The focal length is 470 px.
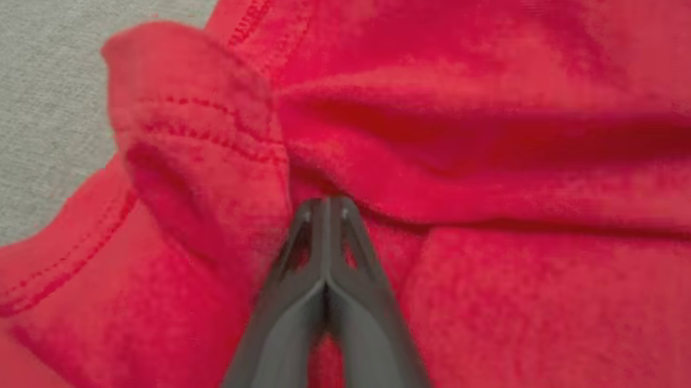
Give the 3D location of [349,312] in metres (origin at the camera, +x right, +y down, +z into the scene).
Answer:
(0.000, 0.018, 0.074)

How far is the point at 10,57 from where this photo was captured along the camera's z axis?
0.180 meters

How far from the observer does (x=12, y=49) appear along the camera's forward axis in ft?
0.603

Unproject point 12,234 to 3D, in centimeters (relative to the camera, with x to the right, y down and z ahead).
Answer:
(-10.0, 1.3, 13.1)

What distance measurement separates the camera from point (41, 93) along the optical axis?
16.6 cm

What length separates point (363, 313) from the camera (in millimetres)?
73

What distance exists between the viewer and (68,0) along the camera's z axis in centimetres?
20.7

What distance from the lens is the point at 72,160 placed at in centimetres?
14.7

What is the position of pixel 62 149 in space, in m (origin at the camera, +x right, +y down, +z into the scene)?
(-0.097, -0.015, 0.150)

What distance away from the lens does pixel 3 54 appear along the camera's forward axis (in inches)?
7.14

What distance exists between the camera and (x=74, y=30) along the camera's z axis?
19.2 cm

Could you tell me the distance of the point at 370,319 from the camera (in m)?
0.072
